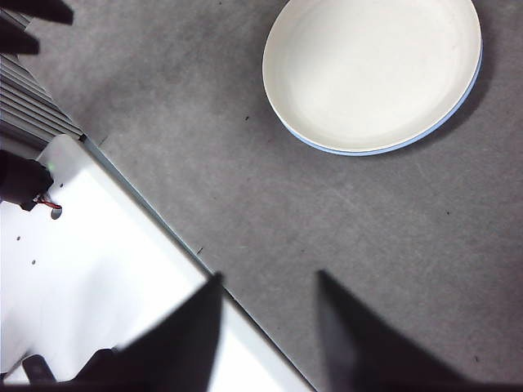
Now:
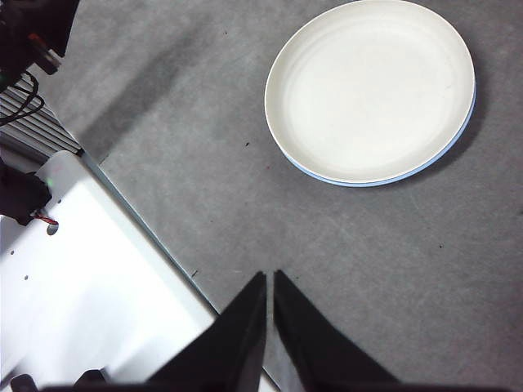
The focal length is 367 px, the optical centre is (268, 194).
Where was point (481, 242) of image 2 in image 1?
[490, 206]
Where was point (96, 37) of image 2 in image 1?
[88, 16]
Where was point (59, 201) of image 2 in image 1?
[61, 185]
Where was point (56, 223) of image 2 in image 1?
[60, 207]
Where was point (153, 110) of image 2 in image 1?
[149, 88]
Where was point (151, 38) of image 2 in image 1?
[144, 14]
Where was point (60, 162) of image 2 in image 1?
[59, 147]
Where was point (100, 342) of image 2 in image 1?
[111, 322]
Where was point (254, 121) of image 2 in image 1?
[253, 94]
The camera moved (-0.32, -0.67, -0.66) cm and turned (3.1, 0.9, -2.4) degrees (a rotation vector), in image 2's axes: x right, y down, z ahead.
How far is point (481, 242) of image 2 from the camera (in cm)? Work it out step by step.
Same point in image 1: (490, 206)
Lens distortion: small
Without the rotation = (490, 206) rotated by (-3.1, -0.9, 2.4) degrees = (482, 235)
Disparity in y = 235 - 242 = -7 px, too small to triangulate
Depth by eye ≈ 31.4 cm
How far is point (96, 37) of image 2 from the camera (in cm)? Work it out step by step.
Same point in image 1: (88, 16)
Lens distortion: small
Without the rotation = (88, 16) rotated by (-3.1, -0.9, 2.4) degrees = (92, 31)
Disparity in y = 31 - 37 = -6 px, too small to triangulate
Depth by eye ≈ 60.2 cm
